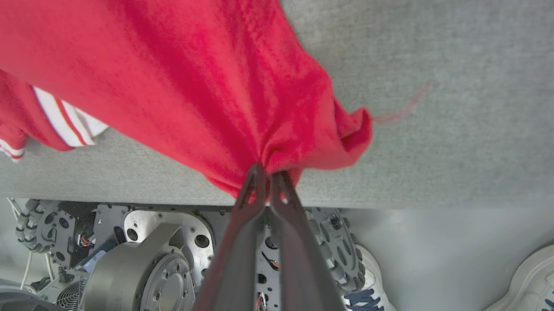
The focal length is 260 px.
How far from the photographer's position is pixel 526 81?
0.321 feet

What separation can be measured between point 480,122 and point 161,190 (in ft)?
0.558

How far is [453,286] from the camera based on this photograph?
483mm

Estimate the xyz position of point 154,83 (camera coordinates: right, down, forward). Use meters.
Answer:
(-0.055, -0.033, 0.111)

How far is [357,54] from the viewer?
103 mm

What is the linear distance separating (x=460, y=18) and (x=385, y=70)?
3.0 cm

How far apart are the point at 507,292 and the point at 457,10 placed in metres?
0.598

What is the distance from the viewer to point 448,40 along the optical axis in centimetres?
9.7

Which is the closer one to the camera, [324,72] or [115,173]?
[324,72]

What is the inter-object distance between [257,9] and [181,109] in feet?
0.178

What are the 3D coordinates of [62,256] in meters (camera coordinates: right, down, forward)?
(-0.447, 0.212, 0.490)

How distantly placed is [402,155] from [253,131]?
7.0cm

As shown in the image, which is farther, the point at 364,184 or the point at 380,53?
the point at 364,184

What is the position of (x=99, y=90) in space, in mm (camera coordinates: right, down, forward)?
(-84, -31, 114)

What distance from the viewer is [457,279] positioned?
0.476m

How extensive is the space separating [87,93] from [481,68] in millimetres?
171

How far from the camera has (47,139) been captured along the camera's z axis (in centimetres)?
13.8

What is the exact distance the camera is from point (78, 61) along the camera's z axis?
0.358 feet

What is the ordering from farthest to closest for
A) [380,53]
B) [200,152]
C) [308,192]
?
[308,192], [200,152], [380,53]

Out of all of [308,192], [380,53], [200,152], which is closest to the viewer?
[380,53]

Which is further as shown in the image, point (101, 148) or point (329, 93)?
point (101, 148)

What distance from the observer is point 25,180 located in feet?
0.582

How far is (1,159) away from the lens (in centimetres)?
17.1
